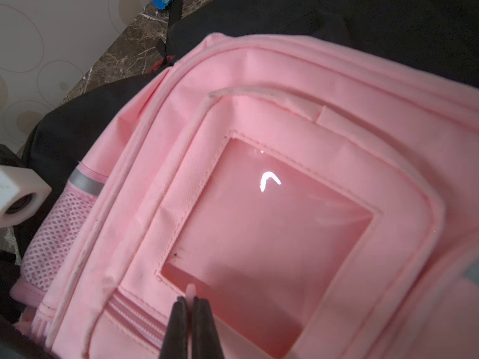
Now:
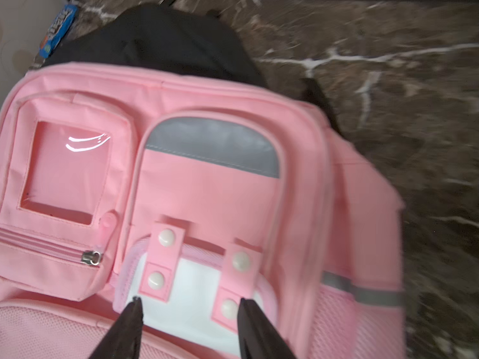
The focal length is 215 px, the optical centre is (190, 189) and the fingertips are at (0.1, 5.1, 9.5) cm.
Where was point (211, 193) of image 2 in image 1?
out of view
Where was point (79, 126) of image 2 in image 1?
[310, 173]
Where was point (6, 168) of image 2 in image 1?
[156, 204]
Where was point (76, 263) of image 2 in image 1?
out of view
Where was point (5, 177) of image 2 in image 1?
[149, 217]
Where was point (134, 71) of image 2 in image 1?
[441, 85]
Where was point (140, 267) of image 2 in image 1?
out of view
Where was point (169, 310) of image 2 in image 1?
out of view
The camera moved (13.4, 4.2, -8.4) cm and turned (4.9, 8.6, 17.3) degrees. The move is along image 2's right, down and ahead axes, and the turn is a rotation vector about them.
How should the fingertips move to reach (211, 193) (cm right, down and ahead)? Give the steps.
In image 1: out of view, so can't triangulate
Depth by eye ≈ 16.6 cm
Right of the camera = (x - centre x) × depth / focal length = (211 - 190) × 16.6 / 215 = 1.6 cm
Down from the camera = (y - centre y) × depth / focal length = (193 - 189) × 16.6 / 215 = 0.3 cm
From the fingertips = (right, down, depth) - fingertips = (1.6, 0.3, 16.6) - (0.1, 5.1, 9.5) = (1.5, -4.8, 7.1) cm
Would closing now pinch that exact spot? no
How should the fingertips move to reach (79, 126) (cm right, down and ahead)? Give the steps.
In image 1: (310, 173)
Lens distortion: small
With the camera's turn undone = (310, 173) rotated by (-4.9, -8.6, -17.3) degrees = (264, 164)
Disparity in x = 264 - 79 = 185 px
Pixels from centre = 264 - 190 = 74 px
Depth = (focal length × move right - pixels from centre × move ahead) / disparity = (215 × 13.4 - 74 × (-8.4)) / 185 = (2881 - (-621.6)) / 185 = 3502.6 / 185 = 18.9 cm
Right of the camera ≈ -9.7 cm
Down from the camera ≈ -5.2 cm
From the fingertips = (right, down, depth) - fingertips = (-9.7, -5.2, 18.9) - (0.1, 5.1, 9.5) = (-9.8, -10.3, 9.4) cm
Would closing now pinch that exact spot? no
